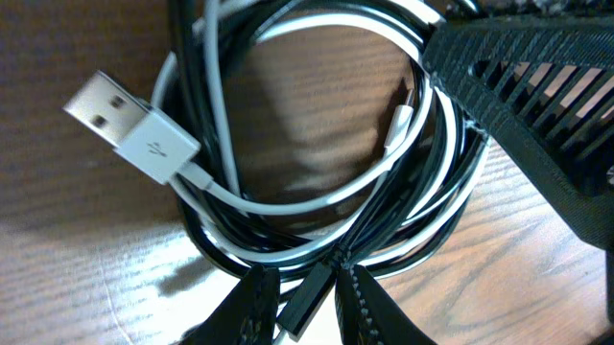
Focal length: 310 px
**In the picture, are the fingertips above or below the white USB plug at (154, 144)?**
The fingertips appear below the white USB plug at (154, 144) in the picture.

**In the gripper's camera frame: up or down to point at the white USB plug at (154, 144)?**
Up, toward the white USB plug at (154, 144).

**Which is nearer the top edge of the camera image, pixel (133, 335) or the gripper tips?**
The gripper tips are nearer the top of the camera image than pixel (133, 335).

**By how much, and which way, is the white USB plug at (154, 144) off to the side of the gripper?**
4 cm to the left or so.

